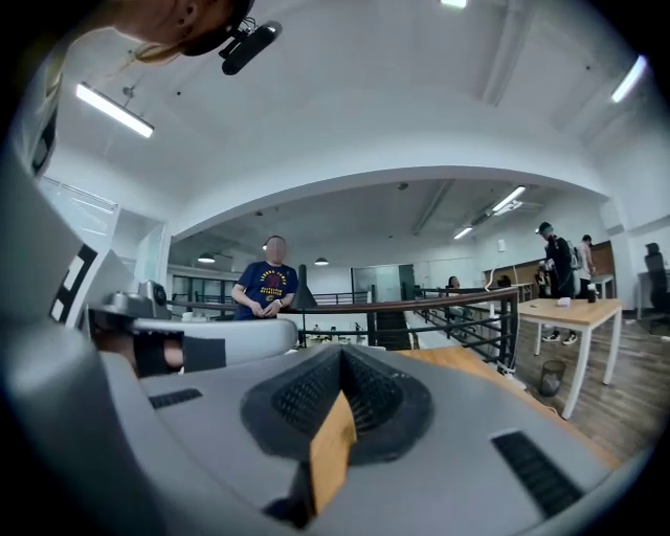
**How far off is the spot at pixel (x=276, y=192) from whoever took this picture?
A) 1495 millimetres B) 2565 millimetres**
A)

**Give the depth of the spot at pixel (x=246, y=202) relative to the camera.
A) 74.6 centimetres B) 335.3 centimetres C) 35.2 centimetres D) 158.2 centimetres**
D)

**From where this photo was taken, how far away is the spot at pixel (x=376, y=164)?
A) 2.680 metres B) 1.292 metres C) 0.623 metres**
B)

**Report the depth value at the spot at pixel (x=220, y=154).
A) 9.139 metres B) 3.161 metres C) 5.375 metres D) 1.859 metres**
D)

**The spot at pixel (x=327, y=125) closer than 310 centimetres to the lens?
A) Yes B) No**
A)

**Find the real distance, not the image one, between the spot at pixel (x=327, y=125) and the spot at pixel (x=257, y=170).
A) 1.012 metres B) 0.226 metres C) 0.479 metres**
A)

